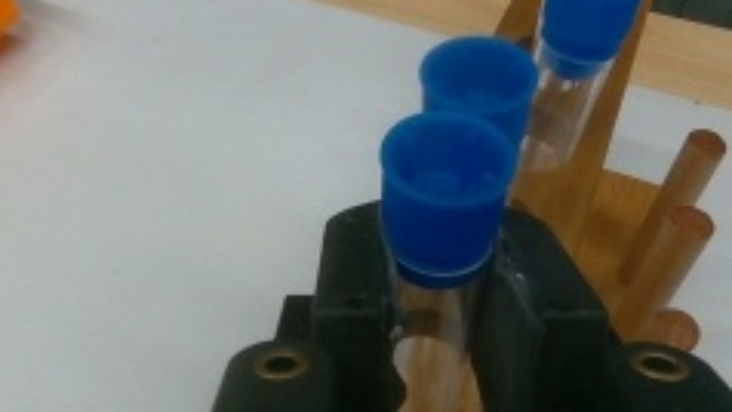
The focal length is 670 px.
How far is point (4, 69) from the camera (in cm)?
30.2
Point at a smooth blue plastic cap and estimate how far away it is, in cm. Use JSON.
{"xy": [478, 69], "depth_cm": 7.9}
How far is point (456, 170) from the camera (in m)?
0.072
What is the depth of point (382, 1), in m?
0.376
